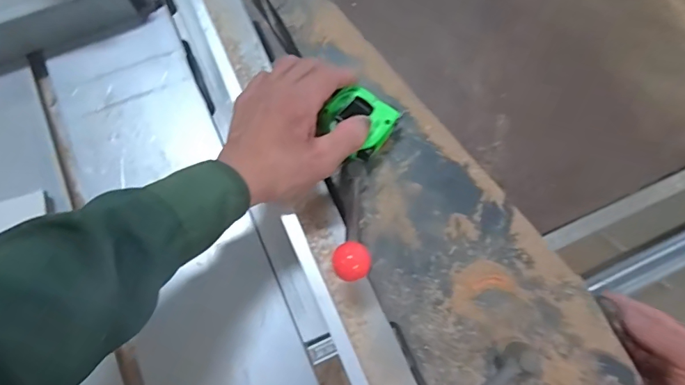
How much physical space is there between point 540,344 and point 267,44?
0.396 metres

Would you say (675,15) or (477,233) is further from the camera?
(675,15)

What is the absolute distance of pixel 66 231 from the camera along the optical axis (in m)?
0.257

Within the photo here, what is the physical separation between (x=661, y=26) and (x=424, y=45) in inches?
11.56

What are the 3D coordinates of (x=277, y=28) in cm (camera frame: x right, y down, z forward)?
(-6.9, -17.4, 45.8)

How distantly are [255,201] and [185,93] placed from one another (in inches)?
9.06

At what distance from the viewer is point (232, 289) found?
1.457 ft

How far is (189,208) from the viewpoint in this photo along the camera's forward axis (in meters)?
0.301

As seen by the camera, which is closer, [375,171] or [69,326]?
[69,326]

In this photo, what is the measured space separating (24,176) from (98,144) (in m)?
0.086

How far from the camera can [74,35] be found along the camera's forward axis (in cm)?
51.1

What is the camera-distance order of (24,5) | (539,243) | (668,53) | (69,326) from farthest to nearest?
(668,53) > (24,5) > (539,243) > (69,326)

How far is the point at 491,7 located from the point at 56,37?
0.530 metres

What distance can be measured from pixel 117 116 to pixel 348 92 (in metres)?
0.276

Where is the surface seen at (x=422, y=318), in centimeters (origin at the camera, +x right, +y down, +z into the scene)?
(7.2, 11.4, 38.7)

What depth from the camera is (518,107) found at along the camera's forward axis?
51.1 cm

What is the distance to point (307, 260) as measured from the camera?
0.366 meters

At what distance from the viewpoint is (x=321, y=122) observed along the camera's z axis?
0.395m

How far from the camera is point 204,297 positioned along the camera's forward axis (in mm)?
440

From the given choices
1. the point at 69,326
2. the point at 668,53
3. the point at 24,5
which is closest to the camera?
the point at 69,326

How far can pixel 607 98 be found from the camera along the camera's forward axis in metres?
0.513

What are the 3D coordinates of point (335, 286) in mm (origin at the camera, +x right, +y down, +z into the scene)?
(-6, 87, 396)

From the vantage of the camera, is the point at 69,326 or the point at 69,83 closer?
the point at 69,326
